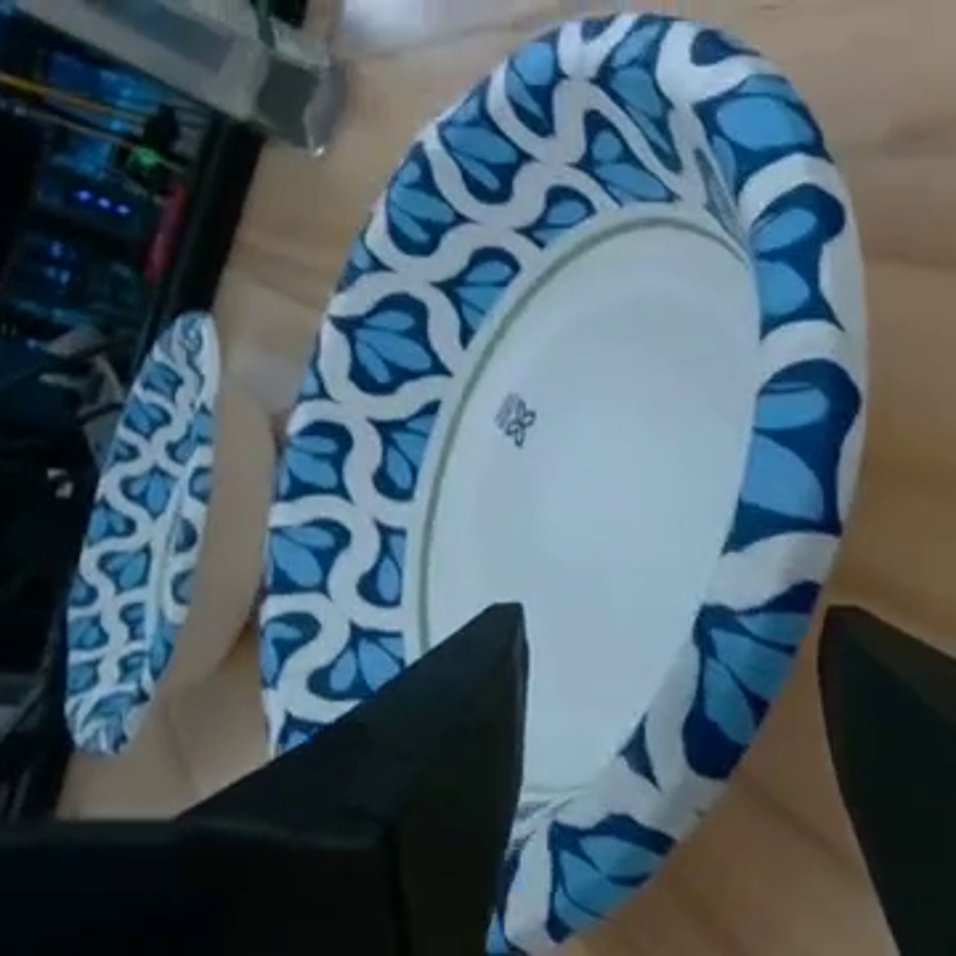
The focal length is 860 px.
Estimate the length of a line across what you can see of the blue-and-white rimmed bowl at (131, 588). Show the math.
True span ≈ 17.8 cm
Opposite edges: (97, 753), (190, 314)
Span in pixels = √((190 - 97)² + (753 - 314)²) = 449 px
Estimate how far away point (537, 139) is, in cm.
18.5
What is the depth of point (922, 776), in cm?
7.7
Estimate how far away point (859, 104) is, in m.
0.167
